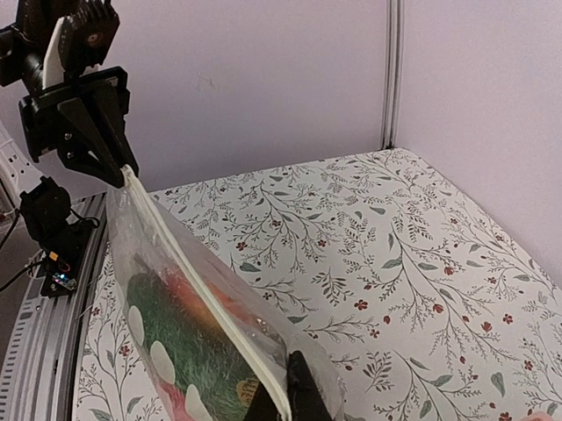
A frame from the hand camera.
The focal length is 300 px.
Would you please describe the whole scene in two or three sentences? Black robot grippers are holding a clear plastic bag with a pale strip along its opening edge, and the bag has a colourful green and red design. Beneath it is a white surface patterned with grey leaves and small red flowers. Plain pale walls stand behind, and a metal rail runs along the left side.
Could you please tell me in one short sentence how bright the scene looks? The scene is evenly but somewhat dimly lit, with soft shadows.
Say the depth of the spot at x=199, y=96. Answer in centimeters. Relative to the camera, the spot at x=199, y=96 sits at a depth of 59.1 cm.
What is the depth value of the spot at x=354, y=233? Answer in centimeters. Relative to the camera, the spot at x=354, y=233 sits at a depth of 47.7 cm.
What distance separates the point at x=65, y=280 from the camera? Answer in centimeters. The photo places the point at x=65, y=280 at a depth of 39.5 cm.
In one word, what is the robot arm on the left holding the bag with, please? Gripper
